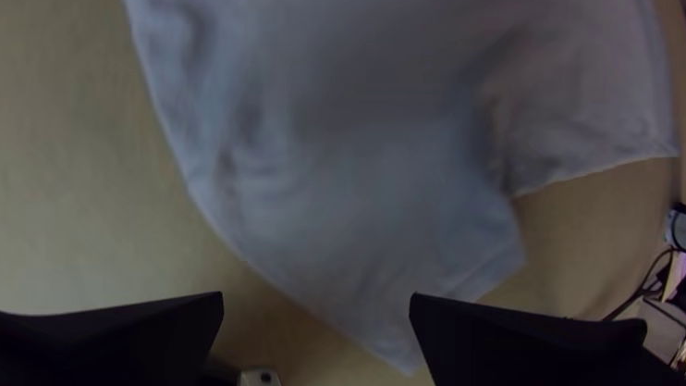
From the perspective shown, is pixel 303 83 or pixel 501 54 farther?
pixel 501 54

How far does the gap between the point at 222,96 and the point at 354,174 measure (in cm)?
8.5

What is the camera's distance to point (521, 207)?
0.704 feet

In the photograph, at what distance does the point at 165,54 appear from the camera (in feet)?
0.476

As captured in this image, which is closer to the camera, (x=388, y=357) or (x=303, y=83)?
(x=303, y=83)

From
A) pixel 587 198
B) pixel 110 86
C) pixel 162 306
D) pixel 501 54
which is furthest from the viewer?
pixel 587 198

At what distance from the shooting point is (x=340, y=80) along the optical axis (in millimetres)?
170

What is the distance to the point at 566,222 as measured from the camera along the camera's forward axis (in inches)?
9.04

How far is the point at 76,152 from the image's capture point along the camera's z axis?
143 mm

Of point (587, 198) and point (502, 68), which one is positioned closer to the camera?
point (502, 68)

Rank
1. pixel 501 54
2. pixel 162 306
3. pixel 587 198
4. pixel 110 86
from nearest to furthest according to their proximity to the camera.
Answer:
pixel 162 306 < pixel 110 86 < pixel 501 54 < pixel 587 198

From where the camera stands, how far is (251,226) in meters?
0.175

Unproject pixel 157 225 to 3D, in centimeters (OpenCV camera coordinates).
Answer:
(-10.7, 1.7, 16.3)

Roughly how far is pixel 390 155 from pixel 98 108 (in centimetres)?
17.6

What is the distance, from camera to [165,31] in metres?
0.141

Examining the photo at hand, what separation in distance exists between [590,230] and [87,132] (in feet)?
1.347

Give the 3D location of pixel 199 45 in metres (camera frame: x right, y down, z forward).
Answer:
(-0.076, -0.082, 0.148)

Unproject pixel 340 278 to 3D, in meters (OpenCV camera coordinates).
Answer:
(-0.001, 0.052, 0.192)

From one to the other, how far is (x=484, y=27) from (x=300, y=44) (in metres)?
0.127

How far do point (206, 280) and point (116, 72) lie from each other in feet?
0.451

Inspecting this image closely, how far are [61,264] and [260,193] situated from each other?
152 millimetres

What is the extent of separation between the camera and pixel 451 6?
0.177 meters

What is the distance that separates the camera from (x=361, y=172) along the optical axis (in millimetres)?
182
